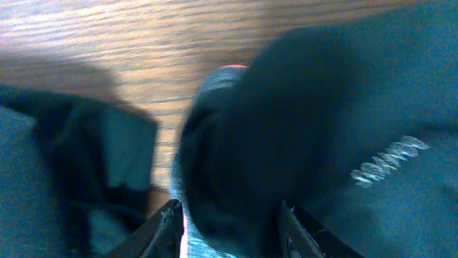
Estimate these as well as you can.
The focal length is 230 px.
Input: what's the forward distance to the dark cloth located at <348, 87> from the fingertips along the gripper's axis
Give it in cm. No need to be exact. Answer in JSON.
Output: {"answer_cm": 6}
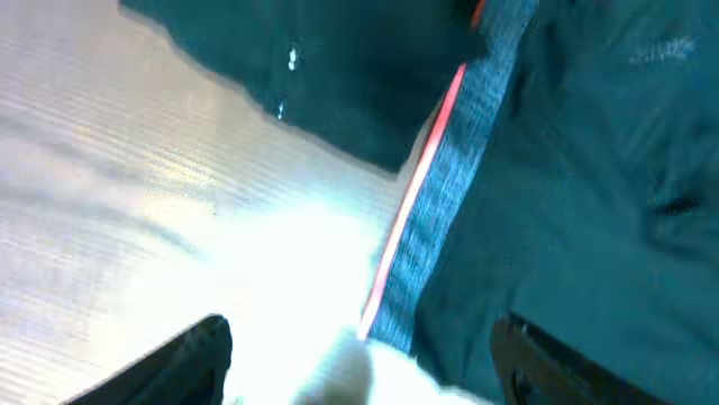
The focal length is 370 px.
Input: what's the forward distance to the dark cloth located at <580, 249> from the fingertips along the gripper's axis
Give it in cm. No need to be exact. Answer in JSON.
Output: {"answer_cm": 19}
